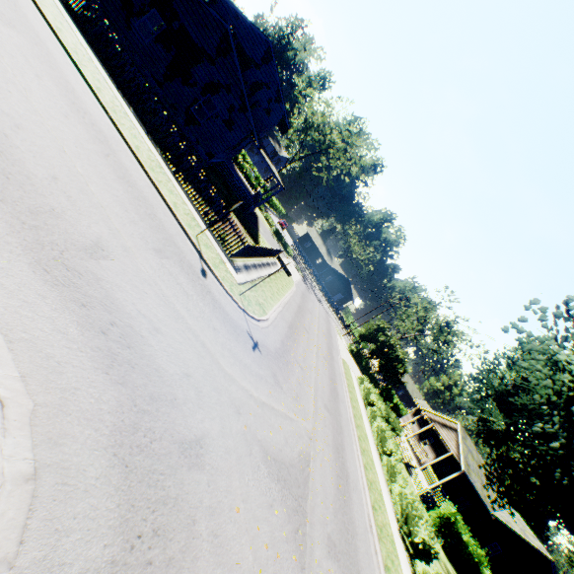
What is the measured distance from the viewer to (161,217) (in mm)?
11176

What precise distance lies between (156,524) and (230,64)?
23575mm

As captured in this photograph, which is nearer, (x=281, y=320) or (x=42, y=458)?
(x=42, y=458)

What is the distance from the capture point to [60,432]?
398 cm

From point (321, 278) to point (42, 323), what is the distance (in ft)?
247

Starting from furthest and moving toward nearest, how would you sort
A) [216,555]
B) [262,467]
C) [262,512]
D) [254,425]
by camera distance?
1. [254,425]
2. [262,467]
3. [262,512]
4. [216,555]

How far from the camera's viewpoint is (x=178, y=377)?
265 inches

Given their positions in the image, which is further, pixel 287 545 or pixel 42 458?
pixel 287 545

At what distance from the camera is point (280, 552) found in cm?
634

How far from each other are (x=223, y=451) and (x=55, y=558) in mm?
3635

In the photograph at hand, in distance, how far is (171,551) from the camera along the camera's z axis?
14.1 feet

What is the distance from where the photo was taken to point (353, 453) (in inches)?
628

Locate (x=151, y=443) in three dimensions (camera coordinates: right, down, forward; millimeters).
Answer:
(-2201, 2543, 5101)

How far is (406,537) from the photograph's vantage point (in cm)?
1472

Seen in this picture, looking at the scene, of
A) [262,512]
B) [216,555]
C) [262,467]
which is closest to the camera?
[216,555]

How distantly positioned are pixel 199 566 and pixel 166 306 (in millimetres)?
5295

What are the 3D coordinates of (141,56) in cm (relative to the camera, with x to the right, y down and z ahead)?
(-884, -1400, 1980)

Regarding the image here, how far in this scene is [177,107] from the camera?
20.9m

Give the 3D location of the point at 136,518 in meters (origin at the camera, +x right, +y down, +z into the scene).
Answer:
(-2.01, 3.09, 4.17)

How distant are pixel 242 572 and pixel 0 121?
9.58 m

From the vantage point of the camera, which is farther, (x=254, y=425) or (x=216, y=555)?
(x=254, y=425)

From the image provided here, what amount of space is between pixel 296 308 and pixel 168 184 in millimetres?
14898

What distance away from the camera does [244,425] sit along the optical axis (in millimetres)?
7963
